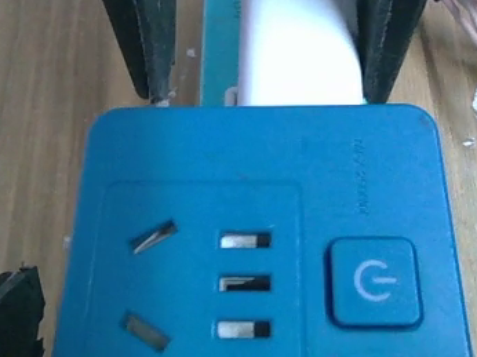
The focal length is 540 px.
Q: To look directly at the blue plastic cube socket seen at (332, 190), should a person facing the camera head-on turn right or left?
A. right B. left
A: B
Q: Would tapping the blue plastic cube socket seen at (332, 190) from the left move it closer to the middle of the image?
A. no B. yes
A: A
